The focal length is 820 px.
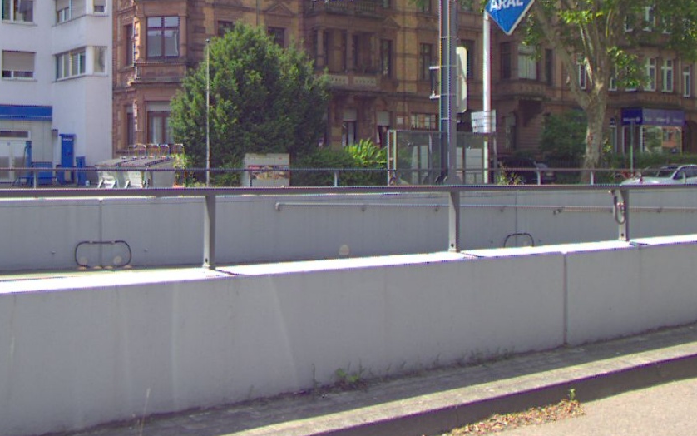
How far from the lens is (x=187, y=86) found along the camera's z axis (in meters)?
31.4

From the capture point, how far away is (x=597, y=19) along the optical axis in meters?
37.4

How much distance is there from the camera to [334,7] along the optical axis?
131 ft

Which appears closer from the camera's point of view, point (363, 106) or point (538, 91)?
point (363, 106)

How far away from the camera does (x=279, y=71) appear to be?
32596 millimetres

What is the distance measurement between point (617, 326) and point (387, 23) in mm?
38557

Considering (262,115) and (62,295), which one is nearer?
(62,295)

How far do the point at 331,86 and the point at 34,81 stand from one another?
15.2 meters

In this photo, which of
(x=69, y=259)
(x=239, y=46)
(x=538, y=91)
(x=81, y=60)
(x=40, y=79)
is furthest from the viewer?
(x=538, y=91)

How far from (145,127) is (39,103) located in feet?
27.7

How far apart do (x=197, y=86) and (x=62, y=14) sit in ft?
47.9

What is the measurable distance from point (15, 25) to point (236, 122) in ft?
53.0

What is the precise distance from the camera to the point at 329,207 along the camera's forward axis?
15.6 m

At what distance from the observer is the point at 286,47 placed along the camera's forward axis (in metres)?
32.9

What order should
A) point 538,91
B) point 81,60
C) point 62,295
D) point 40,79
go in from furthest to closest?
point 538,91 > point 40,79 > point 81,60 > point 62,295

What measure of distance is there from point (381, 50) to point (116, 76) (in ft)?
48.7

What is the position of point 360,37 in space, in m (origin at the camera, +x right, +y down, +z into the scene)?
(0.54, -8.90, 42.43)

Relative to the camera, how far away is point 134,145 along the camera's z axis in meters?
32.4

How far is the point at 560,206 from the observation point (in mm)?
20383

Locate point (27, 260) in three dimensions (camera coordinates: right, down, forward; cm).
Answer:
(-473, 65, 1158)

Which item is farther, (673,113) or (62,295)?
(673,113)

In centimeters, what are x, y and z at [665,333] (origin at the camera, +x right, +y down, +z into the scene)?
(240, 83, 715)

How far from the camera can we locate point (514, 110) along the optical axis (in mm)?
51259
